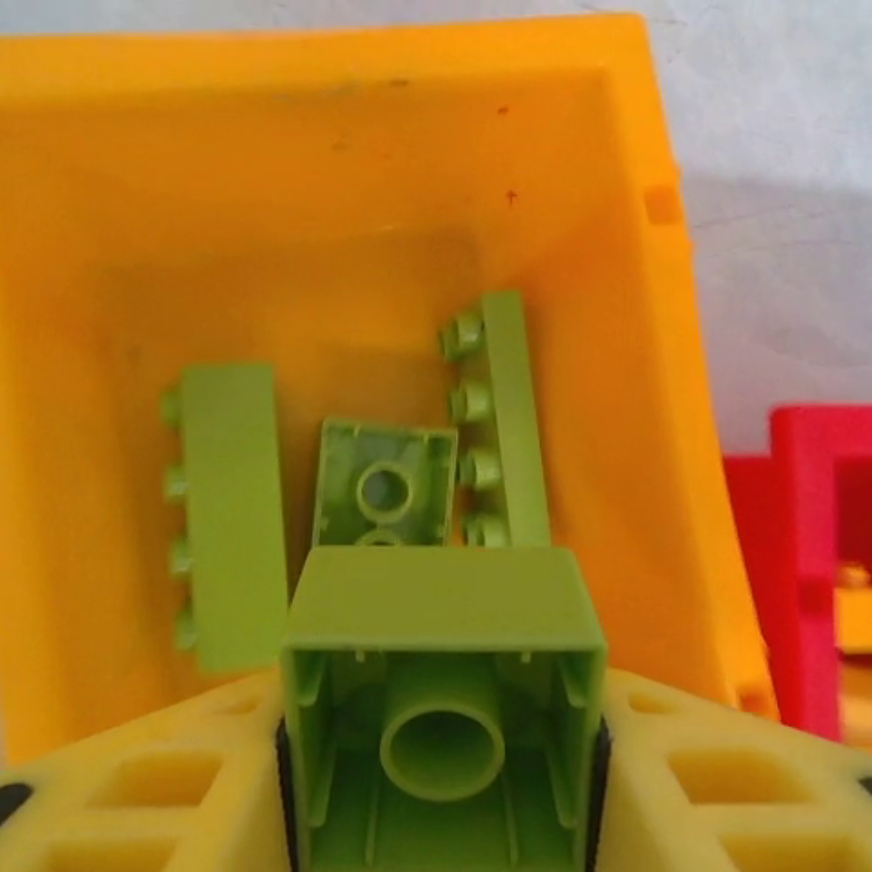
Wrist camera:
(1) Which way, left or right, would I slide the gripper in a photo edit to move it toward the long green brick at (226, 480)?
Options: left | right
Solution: left
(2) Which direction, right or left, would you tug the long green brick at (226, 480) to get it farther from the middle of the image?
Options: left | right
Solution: left
